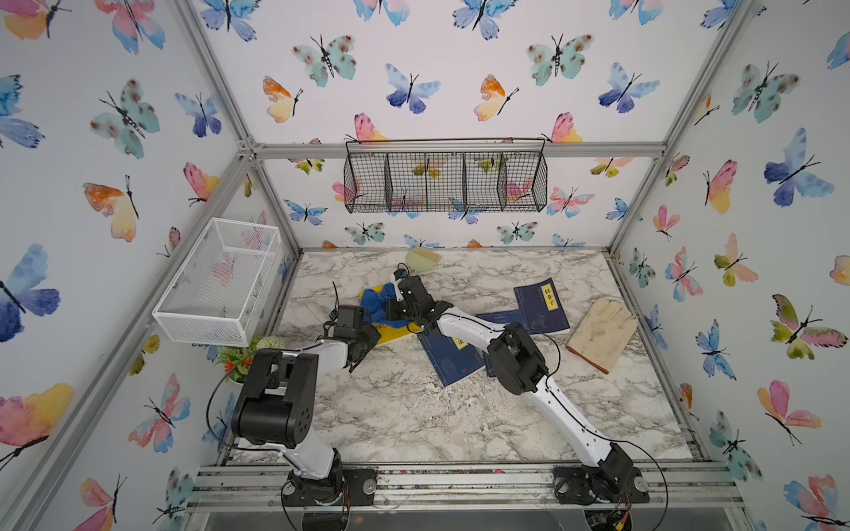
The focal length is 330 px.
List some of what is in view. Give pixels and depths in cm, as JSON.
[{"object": "dark blue horse-cover book", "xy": [539, 303], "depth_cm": 106.9}, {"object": "green scrub brush", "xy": [423, 260], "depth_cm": 119.9}]
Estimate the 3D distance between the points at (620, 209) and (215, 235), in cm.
120.0
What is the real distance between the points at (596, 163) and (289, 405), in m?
1.020
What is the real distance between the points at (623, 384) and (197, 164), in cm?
121.8
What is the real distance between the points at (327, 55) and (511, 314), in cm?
84.3
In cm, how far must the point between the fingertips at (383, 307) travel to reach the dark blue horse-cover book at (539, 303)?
49.7
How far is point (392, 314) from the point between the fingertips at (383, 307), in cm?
10.6
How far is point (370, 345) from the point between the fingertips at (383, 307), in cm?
18.5
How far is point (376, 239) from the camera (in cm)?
124.1
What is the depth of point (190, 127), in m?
0.769
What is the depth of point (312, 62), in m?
0.803
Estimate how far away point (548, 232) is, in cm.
121.4
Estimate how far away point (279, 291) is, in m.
1.175
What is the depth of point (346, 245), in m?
1.271
